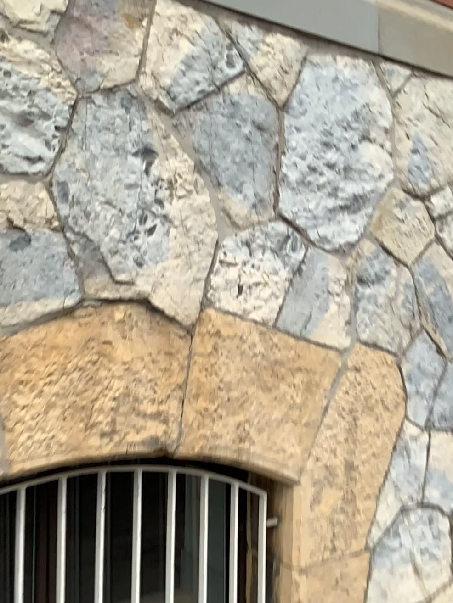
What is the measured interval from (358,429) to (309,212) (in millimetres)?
694

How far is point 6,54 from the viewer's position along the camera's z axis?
1.68 metres

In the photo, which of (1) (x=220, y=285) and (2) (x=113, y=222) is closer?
(2) (x=113, y=222)

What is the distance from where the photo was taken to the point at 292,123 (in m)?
2.16

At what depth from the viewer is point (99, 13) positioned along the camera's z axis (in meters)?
1.81

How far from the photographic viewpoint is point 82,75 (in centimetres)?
178

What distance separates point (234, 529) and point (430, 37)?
1.76m

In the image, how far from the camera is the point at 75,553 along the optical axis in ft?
7.35

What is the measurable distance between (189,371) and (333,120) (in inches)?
35.7

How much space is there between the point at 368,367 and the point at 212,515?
67 cm

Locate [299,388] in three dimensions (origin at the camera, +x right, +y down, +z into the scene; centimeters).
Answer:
(21, 26, 215)

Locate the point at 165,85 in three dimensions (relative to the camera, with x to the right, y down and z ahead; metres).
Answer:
(-0.16, -0.56, 1.91)

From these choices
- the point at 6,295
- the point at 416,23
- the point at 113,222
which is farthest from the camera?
the point at 416,23

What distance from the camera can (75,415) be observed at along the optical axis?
5.74 feet

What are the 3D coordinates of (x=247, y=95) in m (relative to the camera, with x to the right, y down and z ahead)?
(0.06, -0.57, 2.07)

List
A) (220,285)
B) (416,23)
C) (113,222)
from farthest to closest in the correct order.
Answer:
(416,23) > (220,285) > (113,222)

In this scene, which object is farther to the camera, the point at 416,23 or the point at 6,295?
the point at 416,23

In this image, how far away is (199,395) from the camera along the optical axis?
196 centimetres

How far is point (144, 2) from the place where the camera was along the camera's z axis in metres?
1.88

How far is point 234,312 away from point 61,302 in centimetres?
50

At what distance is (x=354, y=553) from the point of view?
2.27 metres

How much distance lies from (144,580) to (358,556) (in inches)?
26.7
